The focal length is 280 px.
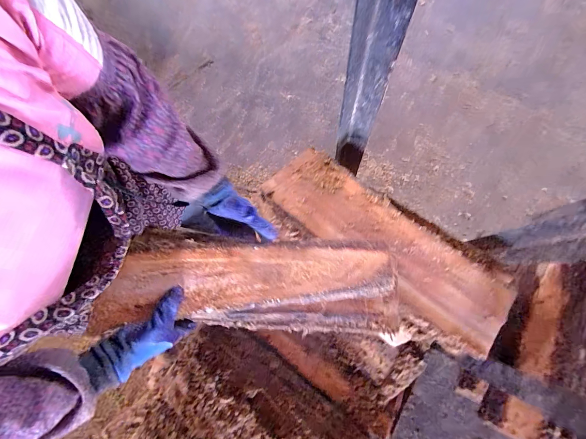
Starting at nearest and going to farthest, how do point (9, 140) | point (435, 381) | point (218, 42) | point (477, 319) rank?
point (9, 140)
point (477, 319)
point (435, 381)
point (218, 42)

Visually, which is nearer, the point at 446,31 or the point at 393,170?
the point at 393,170

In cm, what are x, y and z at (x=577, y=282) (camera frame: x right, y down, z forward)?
(62.2, 13.7, 61.3)

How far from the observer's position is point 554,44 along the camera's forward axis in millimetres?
1475

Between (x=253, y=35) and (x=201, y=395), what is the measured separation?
1.56m

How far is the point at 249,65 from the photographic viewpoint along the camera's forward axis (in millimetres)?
1399

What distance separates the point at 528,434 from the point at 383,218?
0.56 m

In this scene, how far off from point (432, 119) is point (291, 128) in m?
0.64

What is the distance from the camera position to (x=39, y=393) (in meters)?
0.33

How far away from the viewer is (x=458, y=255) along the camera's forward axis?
558 mm

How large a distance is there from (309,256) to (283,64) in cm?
121.8

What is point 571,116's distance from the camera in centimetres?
129.5

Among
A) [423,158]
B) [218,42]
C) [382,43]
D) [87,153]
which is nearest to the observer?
[87,153]

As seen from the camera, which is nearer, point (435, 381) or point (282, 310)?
point (282, 310)

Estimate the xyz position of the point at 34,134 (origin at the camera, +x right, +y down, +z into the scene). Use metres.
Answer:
(-0.193, -0.063, 0.208)

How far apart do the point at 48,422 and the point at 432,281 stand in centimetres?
61.2

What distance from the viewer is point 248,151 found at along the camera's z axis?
51.18 inches

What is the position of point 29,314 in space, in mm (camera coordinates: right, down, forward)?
(-217, 78, 230)

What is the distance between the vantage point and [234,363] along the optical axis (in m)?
0.65

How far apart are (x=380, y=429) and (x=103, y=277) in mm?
688

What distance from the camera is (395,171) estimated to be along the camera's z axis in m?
1.22

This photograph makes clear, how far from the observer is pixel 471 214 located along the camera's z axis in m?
1.17

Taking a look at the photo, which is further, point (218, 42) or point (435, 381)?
point (218, 42)
